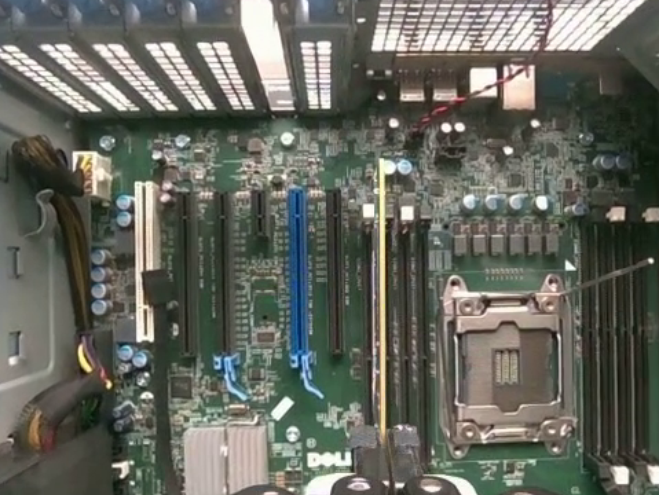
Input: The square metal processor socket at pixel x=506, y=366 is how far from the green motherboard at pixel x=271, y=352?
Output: 13.4 cm
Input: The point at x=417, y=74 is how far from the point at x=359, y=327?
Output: 14.3 cm
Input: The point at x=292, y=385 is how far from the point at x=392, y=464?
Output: 17.5 cm
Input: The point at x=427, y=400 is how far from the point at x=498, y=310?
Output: 6.5 cm
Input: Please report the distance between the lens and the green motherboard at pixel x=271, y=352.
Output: 30.5 cm
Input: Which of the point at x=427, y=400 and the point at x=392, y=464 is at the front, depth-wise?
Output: the point at x=392, y=464
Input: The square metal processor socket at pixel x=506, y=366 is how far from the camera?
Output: 30.1 cm
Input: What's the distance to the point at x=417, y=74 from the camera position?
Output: 29.7 cm
